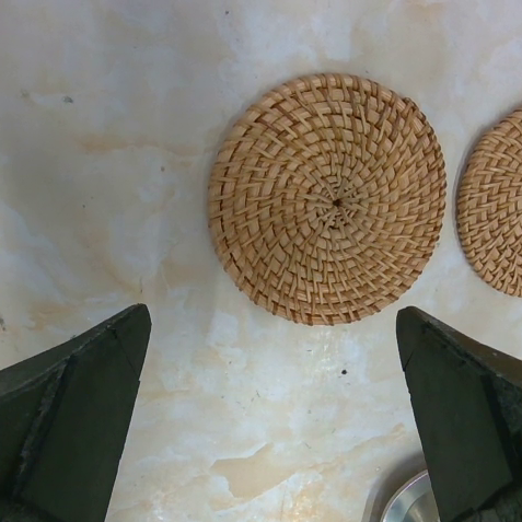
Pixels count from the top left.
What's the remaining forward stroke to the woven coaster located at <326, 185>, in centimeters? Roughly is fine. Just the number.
6
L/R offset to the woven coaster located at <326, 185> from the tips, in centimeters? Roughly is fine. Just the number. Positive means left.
-2
